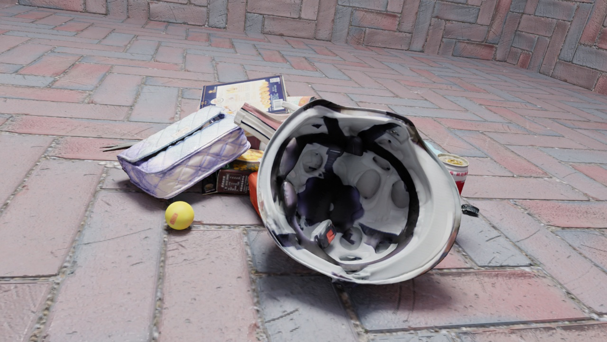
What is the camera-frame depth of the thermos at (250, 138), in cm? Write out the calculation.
Edge pixels: (198, 106), (260, 148)
Actual size parallel to the image plane ≈ 16.6 cm
Size in the image = √((260 − 198)² + (148 − 106)²) = 75 px
Focal length ≈ 440 px
Distance = focal length × actual size ÷ size in the image = 440 × 16.6 ÷ 75 = 97.4 cm
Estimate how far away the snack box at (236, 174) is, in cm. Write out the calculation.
Edge pixels: (201, 193), (263, 152)
Actual size parallel to the image plane ≈ 13.1 cm
Size in the image = √((263 − 201)² + (193 − 152)²) = 74 px
Distance = focal length × actual size ÷ size in the image = 440 × 13.1 ÷ 74 = 77.9 cm
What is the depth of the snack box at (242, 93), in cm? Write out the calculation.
Edge pixels: (200, 97), (287, 94)
Actual size parallel to the image plane ≈ 18.1 cm
Size in the image = √((287 − 200)² + (97 − 94)²) = 87 px
Distance = focal length × actual size ÷ size in the image = 440 × 18.1 ÷ 87 = 91.5 cm
